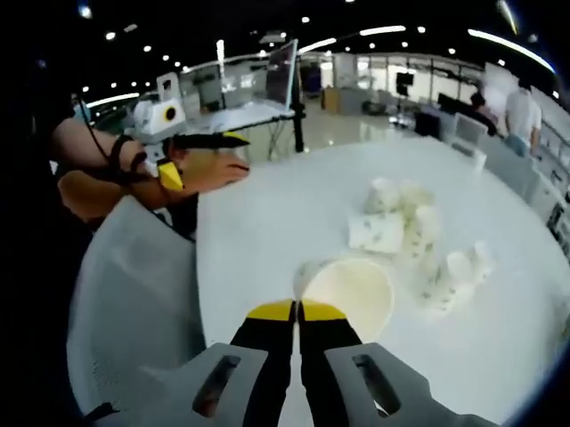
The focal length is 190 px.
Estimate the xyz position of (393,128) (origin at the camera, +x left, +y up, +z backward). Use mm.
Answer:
(-2373, 2135, -3759)

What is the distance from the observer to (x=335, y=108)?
438.4 centimetres

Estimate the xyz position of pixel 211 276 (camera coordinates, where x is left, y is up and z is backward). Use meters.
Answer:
(0.138, -0.099, -0.283)

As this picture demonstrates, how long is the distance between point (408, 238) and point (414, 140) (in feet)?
2.54

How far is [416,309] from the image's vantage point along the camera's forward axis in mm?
209

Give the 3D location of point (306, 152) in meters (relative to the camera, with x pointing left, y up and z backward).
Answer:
(-0.043, 0.226, -0.637)

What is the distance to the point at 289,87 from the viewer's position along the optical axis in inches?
17.85

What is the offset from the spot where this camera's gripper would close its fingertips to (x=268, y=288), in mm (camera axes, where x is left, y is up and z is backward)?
(50, -50, -136)

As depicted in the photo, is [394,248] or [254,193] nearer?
[394,248]

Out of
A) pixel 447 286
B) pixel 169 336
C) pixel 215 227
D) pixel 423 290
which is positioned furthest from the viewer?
pixel 215 227

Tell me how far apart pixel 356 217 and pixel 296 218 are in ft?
0.42

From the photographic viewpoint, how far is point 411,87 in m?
3.04

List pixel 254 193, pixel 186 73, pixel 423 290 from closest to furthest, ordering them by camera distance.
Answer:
1. pixel 423 290
2. pixel 254 193
3. pixel 186 73

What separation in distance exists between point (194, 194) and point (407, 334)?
0.57m

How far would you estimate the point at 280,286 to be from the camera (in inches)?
10.50

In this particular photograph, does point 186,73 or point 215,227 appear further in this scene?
point 186,73

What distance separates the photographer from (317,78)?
176.03 inches

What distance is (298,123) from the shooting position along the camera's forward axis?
698 mm

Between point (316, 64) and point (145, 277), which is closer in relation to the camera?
point (145, 277)

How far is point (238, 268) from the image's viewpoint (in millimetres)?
294

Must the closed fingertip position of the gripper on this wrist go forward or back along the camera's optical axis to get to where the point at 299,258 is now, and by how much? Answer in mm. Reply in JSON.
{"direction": "forward", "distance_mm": 175}

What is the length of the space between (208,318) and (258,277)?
0.10 metres

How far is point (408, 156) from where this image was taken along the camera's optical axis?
59.9cm

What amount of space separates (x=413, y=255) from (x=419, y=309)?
8.8cm

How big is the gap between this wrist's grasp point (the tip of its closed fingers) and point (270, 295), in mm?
147

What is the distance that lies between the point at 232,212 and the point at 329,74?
575.8cm

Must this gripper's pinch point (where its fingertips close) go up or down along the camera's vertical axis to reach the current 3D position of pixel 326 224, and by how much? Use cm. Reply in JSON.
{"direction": "up", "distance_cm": 4.1}
